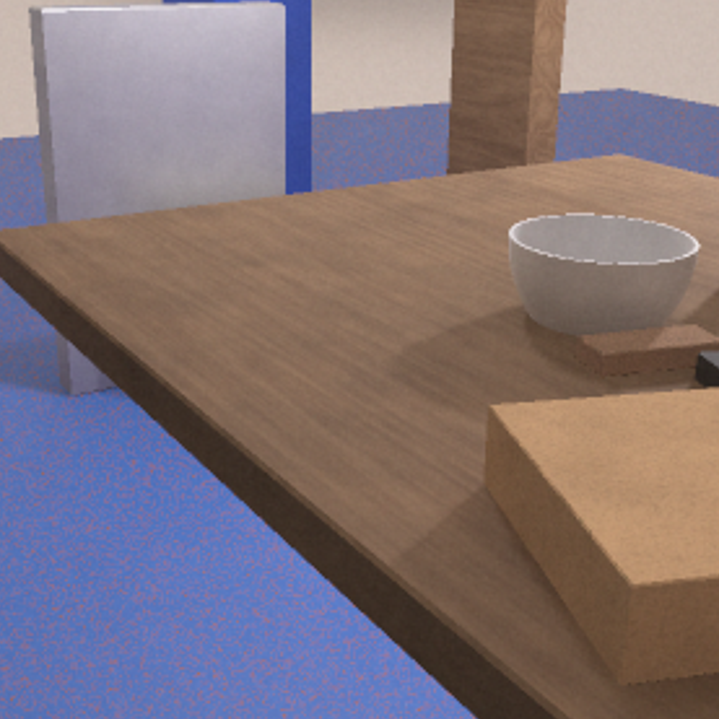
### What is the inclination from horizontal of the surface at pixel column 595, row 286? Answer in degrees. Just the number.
81

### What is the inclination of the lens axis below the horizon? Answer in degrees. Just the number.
21

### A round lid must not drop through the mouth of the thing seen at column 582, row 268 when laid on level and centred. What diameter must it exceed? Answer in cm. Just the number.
11

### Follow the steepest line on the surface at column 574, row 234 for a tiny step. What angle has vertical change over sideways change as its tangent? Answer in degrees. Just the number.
83

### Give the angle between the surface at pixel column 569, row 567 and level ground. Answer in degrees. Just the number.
90

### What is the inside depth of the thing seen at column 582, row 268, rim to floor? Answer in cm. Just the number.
5

